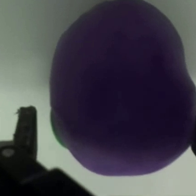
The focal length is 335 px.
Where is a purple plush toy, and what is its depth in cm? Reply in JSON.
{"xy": [121, 80], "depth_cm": 12.5}
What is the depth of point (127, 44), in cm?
12.7
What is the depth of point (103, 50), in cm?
12.9
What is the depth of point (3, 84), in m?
0.201
